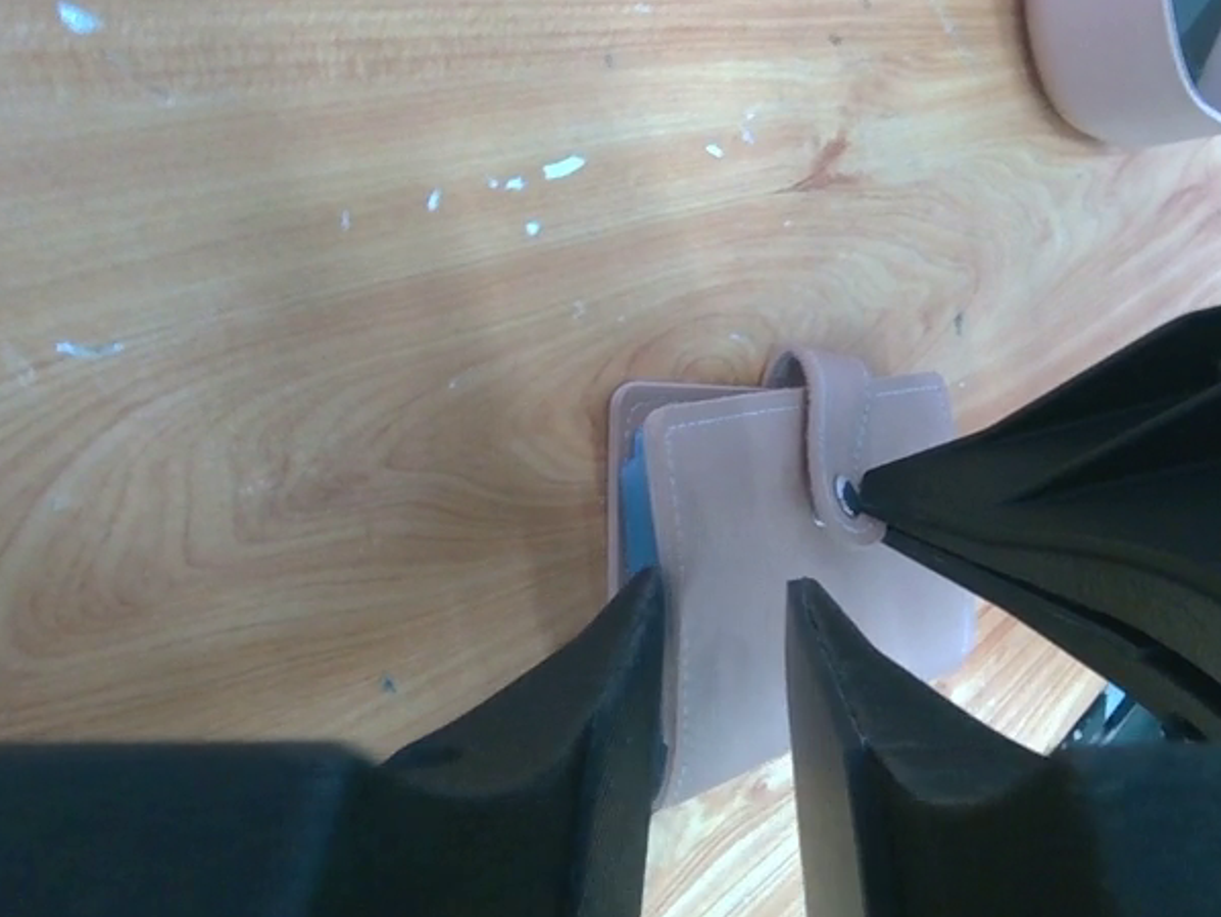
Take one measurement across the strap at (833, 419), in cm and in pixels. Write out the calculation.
Actual span ≈ 4.3 cm
Endpoints: (805, 347), (879, 539)
Apparent span = √((879 - 805)² + (539 - 347)²) = 206 px
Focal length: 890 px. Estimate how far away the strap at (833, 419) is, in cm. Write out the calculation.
Distance = focal length · actual span / apparent span = 890 · 4.3 / 206 = 18.6 cm
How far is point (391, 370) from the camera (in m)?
0.135
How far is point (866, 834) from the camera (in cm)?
6.3
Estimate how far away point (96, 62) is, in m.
0.107
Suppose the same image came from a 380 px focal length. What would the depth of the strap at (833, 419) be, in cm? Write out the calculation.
Distance = focal length · actual span / apparent span = 380 · 4.3 / 206 = 7.9 cm
